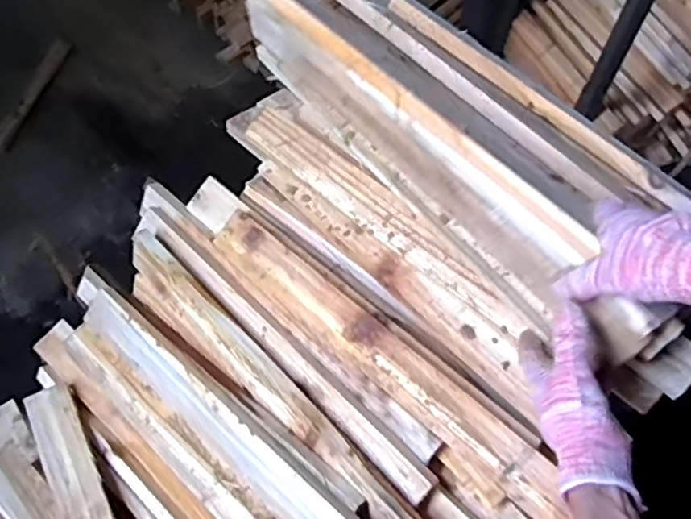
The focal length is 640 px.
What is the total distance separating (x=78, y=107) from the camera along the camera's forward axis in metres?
2.074

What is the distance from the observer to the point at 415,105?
0.599 metres

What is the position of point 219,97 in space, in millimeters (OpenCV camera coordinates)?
(-423, -545, 2134)

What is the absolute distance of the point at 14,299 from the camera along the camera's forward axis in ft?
5.767

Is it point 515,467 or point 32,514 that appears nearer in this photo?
point 515,467

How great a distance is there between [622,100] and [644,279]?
4.264 feet

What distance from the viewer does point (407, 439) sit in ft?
2.190

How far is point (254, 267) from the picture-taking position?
74.1cm

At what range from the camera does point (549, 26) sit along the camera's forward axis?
1768 mm

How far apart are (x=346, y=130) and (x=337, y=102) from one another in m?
0.032

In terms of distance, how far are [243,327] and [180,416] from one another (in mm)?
125

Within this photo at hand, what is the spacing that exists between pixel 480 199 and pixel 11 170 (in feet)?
5.894

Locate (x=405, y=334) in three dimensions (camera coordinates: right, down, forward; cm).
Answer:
(6.5, 8.0, 68.5)

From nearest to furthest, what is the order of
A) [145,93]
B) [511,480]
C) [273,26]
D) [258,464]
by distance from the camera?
[511,480]
[258,464]
[273,26]
[145,93]

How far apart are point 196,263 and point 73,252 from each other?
3.855 feet

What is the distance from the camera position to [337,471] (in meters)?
0.671

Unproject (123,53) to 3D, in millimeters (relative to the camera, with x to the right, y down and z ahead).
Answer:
(-805, -746, 2305)

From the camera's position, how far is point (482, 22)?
0.751 meters

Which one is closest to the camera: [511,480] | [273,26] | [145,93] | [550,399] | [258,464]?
[550,399]

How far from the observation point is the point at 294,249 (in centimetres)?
74.5

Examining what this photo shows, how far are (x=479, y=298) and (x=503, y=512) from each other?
0.729ft

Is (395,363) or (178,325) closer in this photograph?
(395,363)
